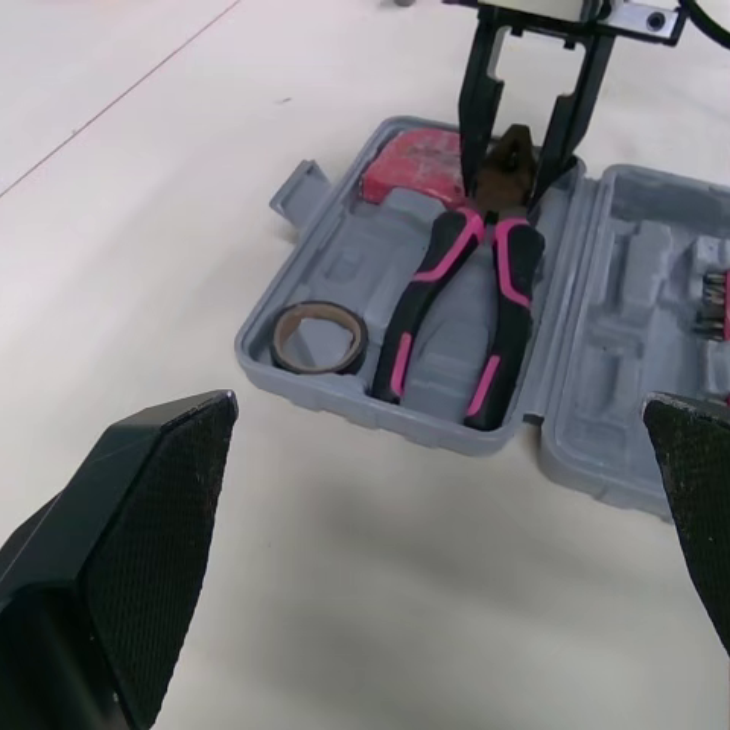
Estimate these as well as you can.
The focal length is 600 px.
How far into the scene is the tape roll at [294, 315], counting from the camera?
10.4 inches

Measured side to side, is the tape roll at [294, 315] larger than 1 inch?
Yes

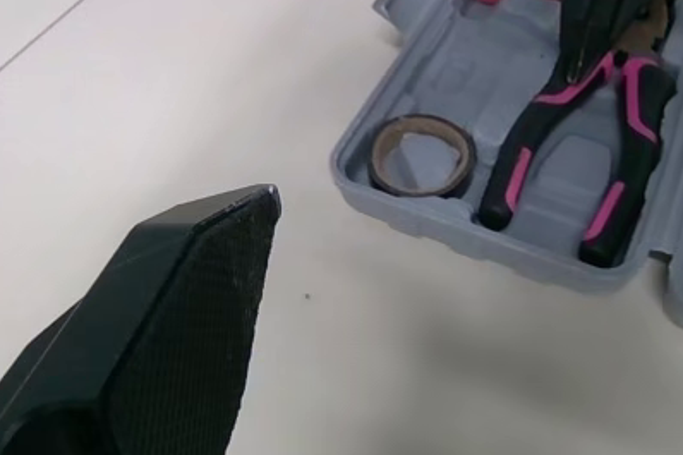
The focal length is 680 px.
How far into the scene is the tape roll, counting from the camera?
10.8 inches

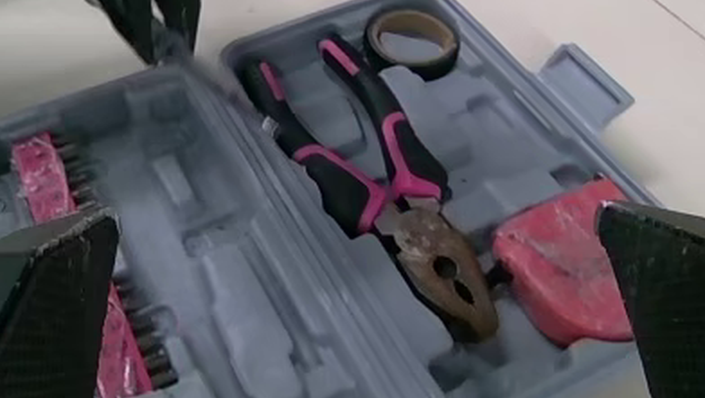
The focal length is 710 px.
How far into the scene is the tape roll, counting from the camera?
13.6 inches

